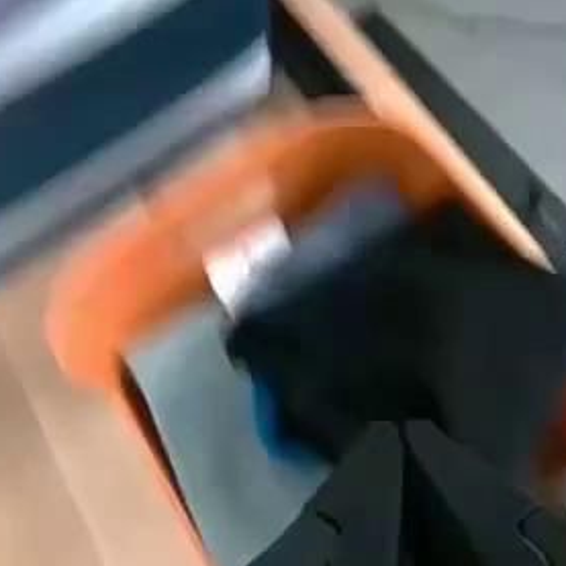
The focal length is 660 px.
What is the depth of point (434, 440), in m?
0.096
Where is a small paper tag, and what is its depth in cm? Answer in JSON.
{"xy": [236, 262], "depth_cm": 25.8}
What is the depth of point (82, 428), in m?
0.289
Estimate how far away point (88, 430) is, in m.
0.289
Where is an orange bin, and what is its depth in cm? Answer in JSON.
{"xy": [131, 280], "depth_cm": 23.5}
